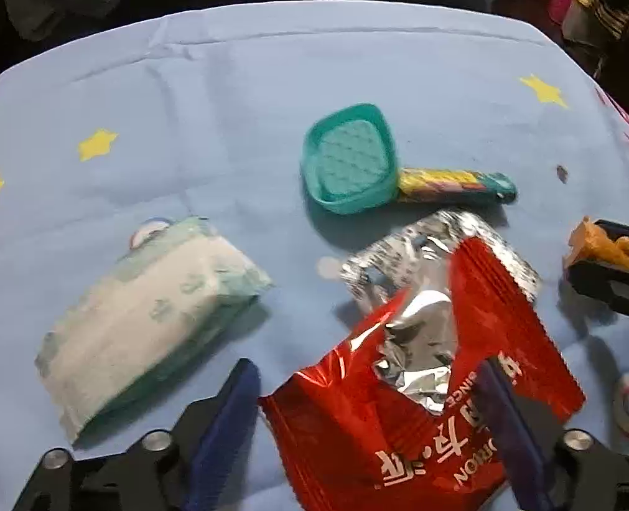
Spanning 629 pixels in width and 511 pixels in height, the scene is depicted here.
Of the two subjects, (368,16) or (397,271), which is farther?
(368,16)

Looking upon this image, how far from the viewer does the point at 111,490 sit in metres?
0.06

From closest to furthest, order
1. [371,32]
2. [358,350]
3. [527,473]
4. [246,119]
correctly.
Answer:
[527,473]
[358,350]
[246,119]
[371,32]

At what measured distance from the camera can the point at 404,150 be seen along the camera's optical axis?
0.19 m

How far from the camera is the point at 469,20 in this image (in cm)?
31.1

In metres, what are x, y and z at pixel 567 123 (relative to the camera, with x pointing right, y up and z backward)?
(0.191, 0.105, -0.235)

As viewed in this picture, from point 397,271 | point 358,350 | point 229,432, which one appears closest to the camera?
point 229,432

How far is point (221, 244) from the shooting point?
140mm

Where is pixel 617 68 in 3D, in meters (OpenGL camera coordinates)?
(1.158, 0.763, -1.014)

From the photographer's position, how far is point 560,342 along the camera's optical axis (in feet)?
0.47

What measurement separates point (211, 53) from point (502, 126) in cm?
20.0

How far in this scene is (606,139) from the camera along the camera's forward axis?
235mm

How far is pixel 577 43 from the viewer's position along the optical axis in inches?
60.94

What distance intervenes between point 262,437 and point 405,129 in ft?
0.56

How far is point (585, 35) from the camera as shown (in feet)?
4.85

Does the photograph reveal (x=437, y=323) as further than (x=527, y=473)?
Yes

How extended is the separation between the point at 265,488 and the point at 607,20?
2.18 meters

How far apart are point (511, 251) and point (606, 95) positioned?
0.973 ft

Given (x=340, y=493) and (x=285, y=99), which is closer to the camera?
(x=340, y=493)

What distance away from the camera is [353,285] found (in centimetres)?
13.9

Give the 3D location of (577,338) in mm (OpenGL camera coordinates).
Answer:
(121, -39, -144)

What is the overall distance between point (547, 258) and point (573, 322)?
0.116 feet

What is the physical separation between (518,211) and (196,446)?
0.18 metres
